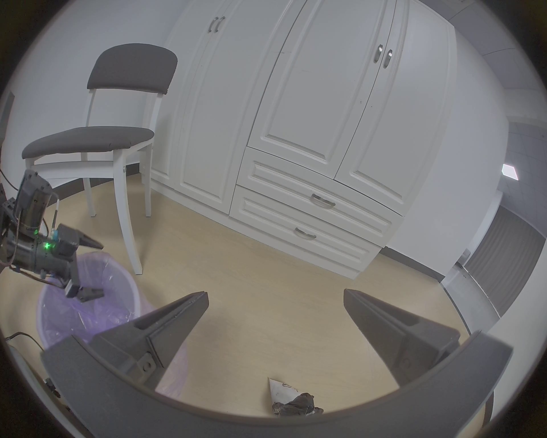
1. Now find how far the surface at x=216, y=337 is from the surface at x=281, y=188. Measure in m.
0.597 m
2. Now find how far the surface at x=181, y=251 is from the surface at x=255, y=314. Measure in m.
0.395 m
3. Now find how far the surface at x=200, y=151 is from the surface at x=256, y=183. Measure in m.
0.341 m
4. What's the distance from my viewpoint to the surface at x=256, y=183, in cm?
65.8 cm
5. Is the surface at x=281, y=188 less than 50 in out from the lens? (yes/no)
yes
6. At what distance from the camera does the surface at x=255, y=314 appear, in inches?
17.7 in
